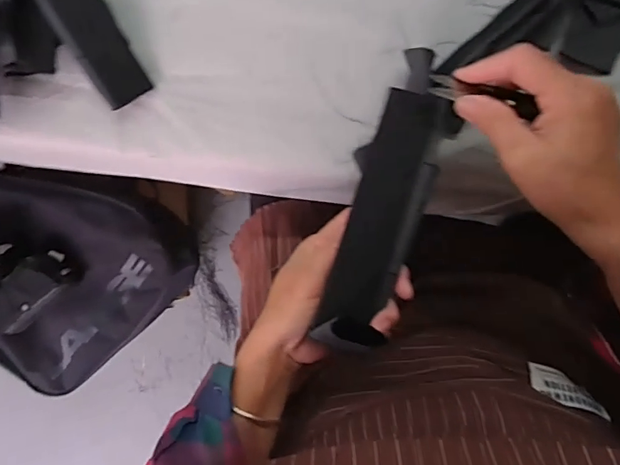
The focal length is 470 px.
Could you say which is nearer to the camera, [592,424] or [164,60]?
[592,424]

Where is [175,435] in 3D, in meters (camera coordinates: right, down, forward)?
(-0.105, 0.158, 0.359)

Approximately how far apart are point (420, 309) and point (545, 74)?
0.794ft

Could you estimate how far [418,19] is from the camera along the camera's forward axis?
1.287ft

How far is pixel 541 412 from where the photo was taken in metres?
0.331

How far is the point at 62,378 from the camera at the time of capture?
2.672 ft

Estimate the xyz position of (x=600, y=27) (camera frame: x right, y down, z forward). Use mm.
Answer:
(227, -160, 375)

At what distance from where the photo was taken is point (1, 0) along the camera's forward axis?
0.379 m

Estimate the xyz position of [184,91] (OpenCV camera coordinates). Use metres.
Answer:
(-0.113, -0.126, 0.416)

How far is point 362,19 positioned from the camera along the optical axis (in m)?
0.391

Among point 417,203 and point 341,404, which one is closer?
point 417,203

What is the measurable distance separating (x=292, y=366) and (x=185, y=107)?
24.5 cm

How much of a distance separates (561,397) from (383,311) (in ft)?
0.550

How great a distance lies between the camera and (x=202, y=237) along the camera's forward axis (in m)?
1.134

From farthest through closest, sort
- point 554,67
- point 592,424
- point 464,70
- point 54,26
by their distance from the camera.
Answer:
point 54,26 > point 592,424 > point 464,70 > point 554,67

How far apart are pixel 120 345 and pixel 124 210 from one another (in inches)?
9.74

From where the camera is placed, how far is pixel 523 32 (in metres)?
0.353

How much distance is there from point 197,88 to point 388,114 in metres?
0.179

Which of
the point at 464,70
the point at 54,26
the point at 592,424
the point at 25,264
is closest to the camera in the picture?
the point at 464,70

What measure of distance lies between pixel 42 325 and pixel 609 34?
0.898 m

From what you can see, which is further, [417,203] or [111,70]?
[111,70]

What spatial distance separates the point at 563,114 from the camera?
27.0cm

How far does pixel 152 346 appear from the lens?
1159 millimetres
